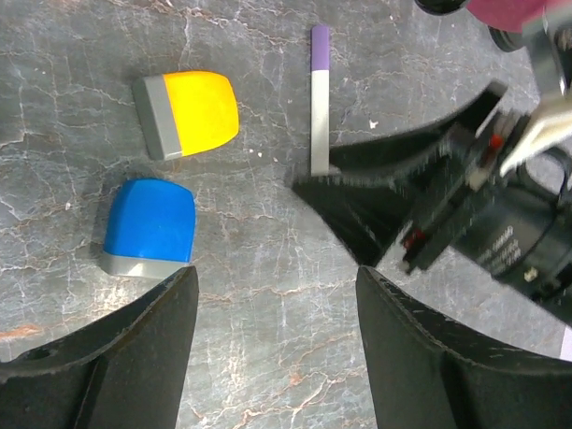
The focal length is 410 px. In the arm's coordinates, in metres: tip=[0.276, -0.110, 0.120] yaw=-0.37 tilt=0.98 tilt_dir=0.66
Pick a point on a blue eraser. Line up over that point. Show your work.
Blue eraser: pixel (148, 247)
Spot straight below the gripper: (177, 249)
Offset right in the picture ~ -0.016 m
Offset up in the picture ~ 0.003 m
Picture right, in the arm's axes = (cos(yaw), sin(yaw)) = (cos(-0.37), sin(-0.37)) = (0.932, -0.362)
Picture up, in the arm's axes = (-sin(yaw), cos(yaw)) = (0.362, 0.932)
Move = offset right * picture right + offset up * picture up = -0.016 * (0.932, -0.362) + 0.003 * (0.362, 0.932) = (-0.014, 0.009) m
Target = tip + move = (0.276, -0.110) + (-0.014, 0.009) = (0.262, -0.101) m
Distance to move = sqrt((-0.014)**2 + 0.009**2) = 0.017 m
Already lined up (within 0.02 m)? 0.017 < 0.02, so yes
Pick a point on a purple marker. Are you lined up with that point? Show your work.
Purple marker: pixel (321, 32)
Spot straight below the gripper: (177, 249)
Offset right in the picture ~ 0.120 m
Offset up in the picture ~ 0.145 m
Picture right, in the arm's axes = (cos(yaw), sin(yaw)) = (cos(-0.37), sin(-0.37)) = (0.932, -0.362)
Picture up, in the arm's axes = (-sin(yaw), cos(yaw)) = (0.362, 0.932)
Move = offset right * picture right + offset up * picture up = 0.120 * (0.932, -0.362) + 0.145 * (0.362, 0.932) = (0.164, 0.092) m
Target = tip + move = (0.276, -0.110) + (0.164, 0.092) = (0.440, -0.018) m
Distance to move = sqrt(0.164**2 + 0.092**2) = 0.188 m
Lined up (within 0.02 m)? 0.188 >= 0.02, so no
